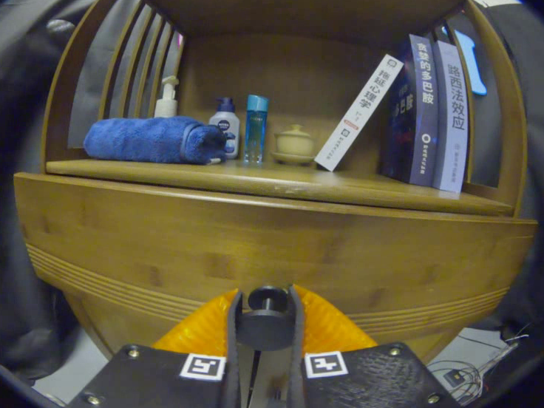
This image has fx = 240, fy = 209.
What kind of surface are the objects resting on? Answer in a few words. A wooden shelf
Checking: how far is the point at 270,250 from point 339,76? They're about 47.3cm apart.
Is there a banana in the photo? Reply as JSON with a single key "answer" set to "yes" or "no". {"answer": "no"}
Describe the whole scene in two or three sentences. A wooden shelf unit holds a rolled blue towel, a few bottles, a small cream-coloured lidded pot and some books with Chinese titles, one of them leaning over. The gripper's orange and black fingers reach in from the bottom of the view, with black-and-white square markers on either side. Dark fabric surrounds the shelf, and some cables lie on the floor at the lower right.
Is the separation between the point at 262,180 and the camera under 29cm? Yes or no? yes
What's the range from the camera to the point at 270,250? Maybe 17.0cm.
